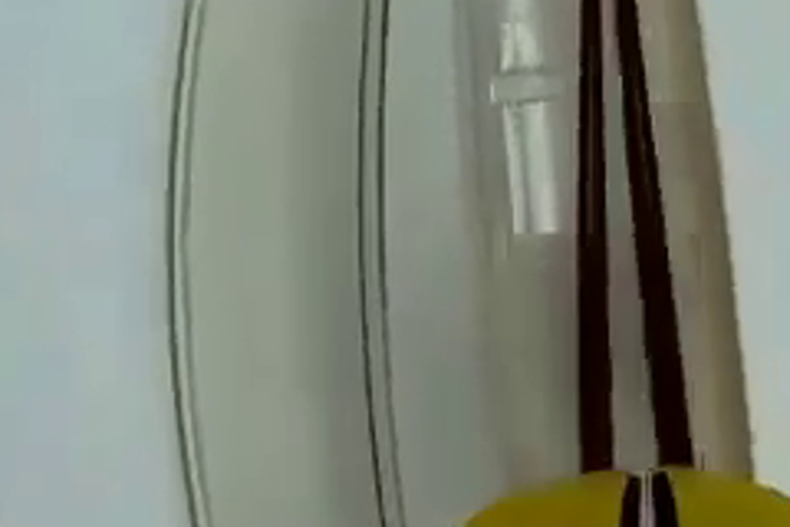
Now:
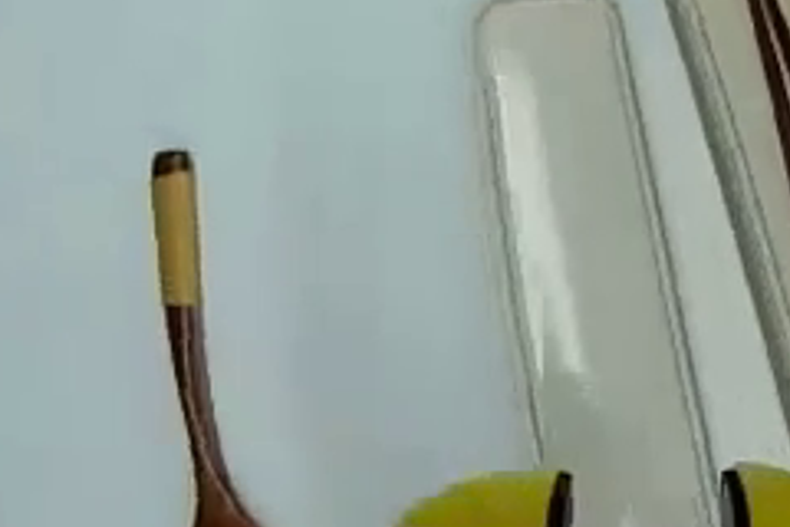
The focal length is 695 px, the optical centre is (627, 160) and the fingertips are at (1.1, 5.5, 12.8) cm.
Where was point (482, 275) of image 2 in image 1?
[153, 254]
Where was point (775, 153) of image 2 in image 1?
[571, 115]
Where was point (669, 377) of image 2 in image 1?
[350, 384]
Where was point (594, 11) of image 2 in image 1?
out of view
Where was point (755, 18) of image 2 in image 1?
out of view
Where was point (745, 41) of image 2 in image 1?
out of view
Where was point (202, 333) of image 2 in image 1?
out of view
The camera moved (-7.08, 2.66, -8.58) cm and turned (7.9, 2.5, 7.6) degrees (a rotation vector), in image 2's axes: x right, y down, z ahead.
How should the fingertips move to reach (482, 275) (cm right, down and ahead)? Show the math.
Same point in image 1: (153, 254)
Lens distortion: too large to triangulate
Estimated depth ≈ 21.5 cm
Right of the camera = (x - centre x) * depth / focal length = (482 - 627) * 21.5 / 695 = -4.5 cm
Down from the camera = (y - centre y) * depth / focal length = (275 - 160) * 21.5 / 695 = 3.6 cm
From the fingertips = (right, down, depth) - fingertips = (-4.5, 3.6, 21.5) - (1.1, 5.5, 12.8) = (-5.6, -1.9, 8.7) cm
Between the fingers? no
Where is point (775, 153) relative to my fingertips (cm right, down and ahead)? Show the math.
Same point in image 1: (571, 115)
Lens distortion: small
Without the rotation = (571, 115) rotated by (-7.9, -2.5, -7.6) degrees = (541, 221)
Parallax in x = 541 - 775 = -234 px
Pixels from centre = 541 - 627 = -86 px
Depth = (focal length * move right - pixels from centre * move ahead) / parallax = (695 * (-7.08) - (-86) * (-8.58)) / (-234) = (-4920.6 - 737.88) / (-234) = -5658.48 / (-234) = 24.2 cm
Right of the camera = (x - centre x) * depth / focal length = (775 - 627) * 24.2 / 695 = 5.2 cm
Down from the camera = (y - centre y) * depth / focal length = (153 - 160) * 24.2 / 695 = -0.2 cm
From the fingertips = (right, down, depth) - fingertips = (5.2, -0.2, 24.2) - (1.1, 5.5, 12.8) = (4.1, -5.7, 11.4) cm
Between the fingers? no
